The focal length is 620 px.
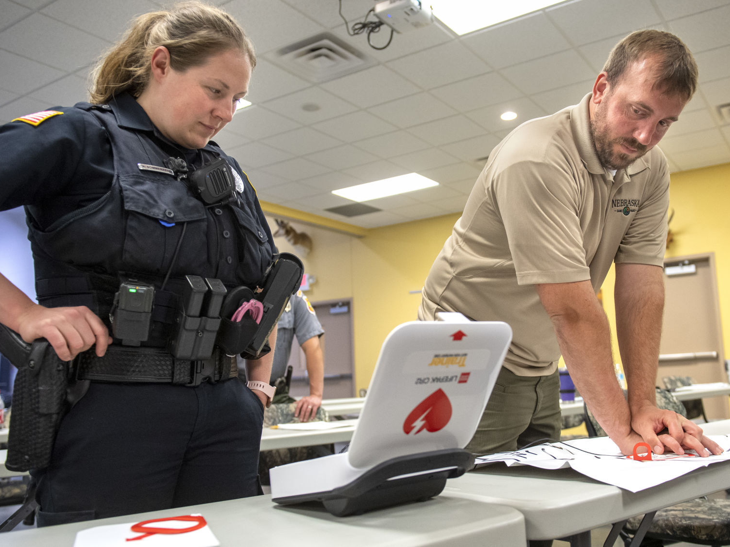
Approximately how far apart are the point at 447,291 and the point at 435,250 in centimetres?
746

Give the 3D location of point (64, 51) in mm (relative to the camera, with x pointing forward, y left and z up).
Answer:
(4152, 1971, 1454)

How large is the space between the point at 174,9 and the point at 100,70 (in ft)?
0.59

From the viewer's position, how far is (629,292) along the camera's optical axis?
1320 millimetres

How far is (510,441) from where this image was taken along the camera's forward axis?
1.29 m

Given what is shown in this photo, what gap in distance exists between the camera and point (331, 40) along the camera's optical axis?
413 centimetres

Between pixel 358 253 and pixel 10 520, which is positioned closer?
pixel 10 520

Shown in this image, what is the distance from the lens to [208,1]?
3613 mm

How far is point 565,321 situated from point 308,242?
349 inches

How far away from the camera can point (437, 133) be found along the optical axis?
225 inches

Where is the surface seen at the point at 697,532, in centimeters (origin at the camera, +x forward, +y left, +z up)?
(147, -80, -62)

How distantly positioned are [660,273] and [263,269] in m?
0.83

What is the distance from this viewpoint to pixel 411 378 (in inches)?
24.6

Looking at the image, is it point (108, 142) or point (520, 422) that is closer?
point (108, 142)

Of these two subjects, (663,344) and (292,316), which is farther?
(663,344)

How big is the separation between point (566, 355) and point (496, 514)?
488mm

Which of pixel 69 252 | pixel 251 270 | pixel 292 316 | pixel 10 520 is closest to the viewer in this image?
pixel 69 252

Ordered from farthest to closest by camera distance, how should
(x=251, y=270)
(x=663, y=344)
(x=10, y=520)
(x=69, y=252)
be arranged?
(x=663, y=344) → (x=10, y=520) → (x=251, y=270) → (x=69, y=252)

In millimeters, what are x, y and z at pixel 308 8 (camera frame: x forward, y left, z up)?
(3736, 336, 1581)

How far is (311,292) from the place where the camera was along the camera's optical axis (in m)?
9.91

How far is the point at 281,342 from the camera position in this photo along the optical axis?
11.5 feet

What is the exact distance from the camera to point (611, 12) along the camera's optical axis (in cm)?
379

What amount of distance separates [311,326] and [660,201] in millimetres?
2586
